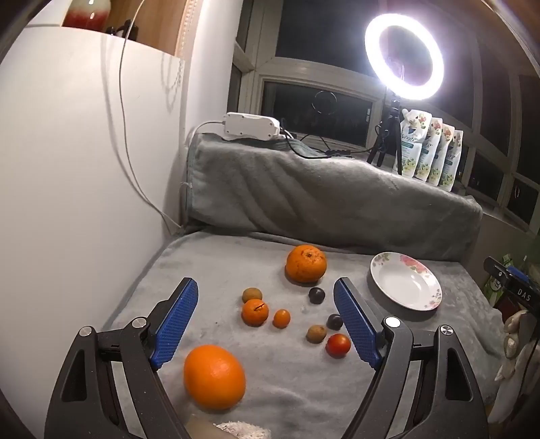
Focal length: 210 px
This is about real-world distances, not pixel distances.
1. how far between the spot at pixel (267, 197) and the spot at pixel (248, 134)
14.5 centimeters.
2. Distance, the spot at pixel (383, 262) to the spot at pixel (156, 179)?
49.5 centimeters.
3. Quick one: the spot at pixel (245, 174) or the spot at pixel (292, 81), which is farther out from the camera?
The spot at pixel (292, 81).
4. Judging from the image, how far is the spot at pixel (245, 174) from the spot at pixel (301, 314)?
28.5 centimeters.
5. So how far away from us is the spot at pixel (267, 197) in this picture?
42.3 centimeters.
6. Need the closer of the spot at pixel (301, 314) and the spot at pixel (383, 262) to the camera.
The spot at pixel (301, 314).
